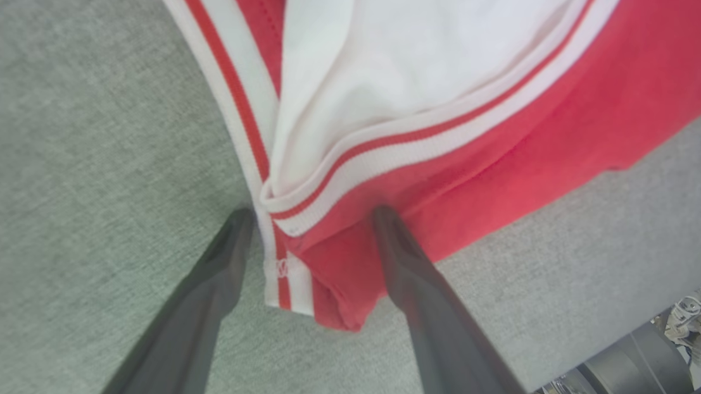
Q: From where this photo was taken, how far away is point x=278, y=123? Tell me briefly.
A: The camera is separated from point x=278, y=123 by 3.2 inches.
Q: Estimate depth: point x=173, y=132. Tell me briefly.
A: In camera coordinates, point x=173, y=132 has a depth of 3.0 inches.
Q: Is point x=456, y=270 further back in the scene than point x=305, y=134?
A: yes
